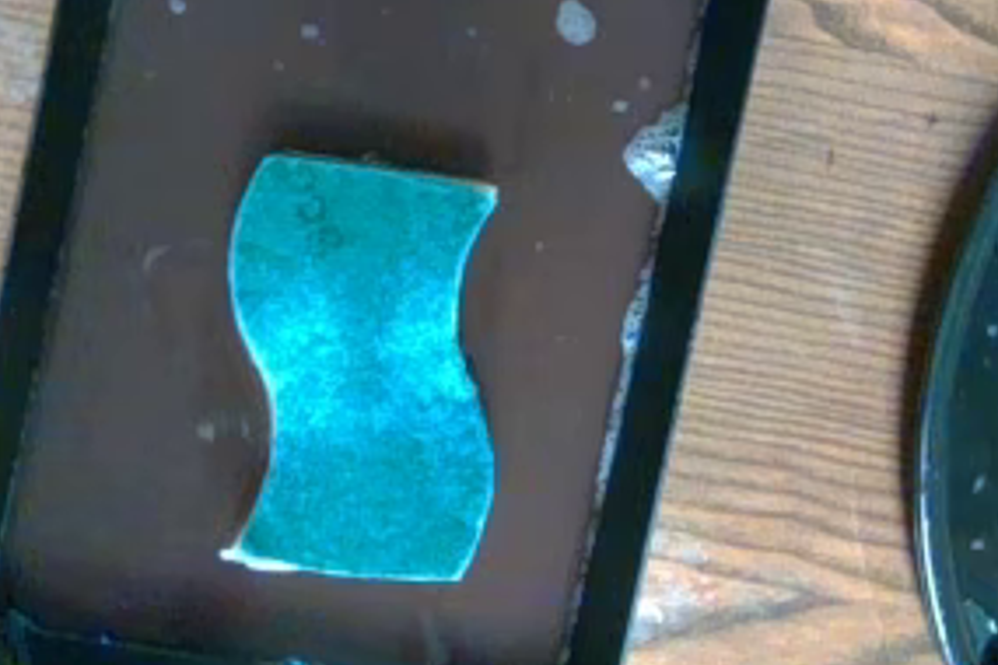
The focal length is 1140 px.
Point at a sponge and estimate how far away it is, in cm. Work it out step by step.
Position in the image: (372, 372)
Opposite edges: (359, 575), (364, 165)
Apparent size = √((364 − 359)² + (575 − 165)²) = 410 px
Real size ≈ 12.4 cm
Distance from the camera = focal length × real size / apparent size = 1140 × 12.4 / 410 = 34.5 cm
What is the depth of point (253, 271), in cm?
33.6
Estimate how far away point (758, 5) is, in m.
0.338
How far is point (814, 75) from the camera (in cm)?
37.2
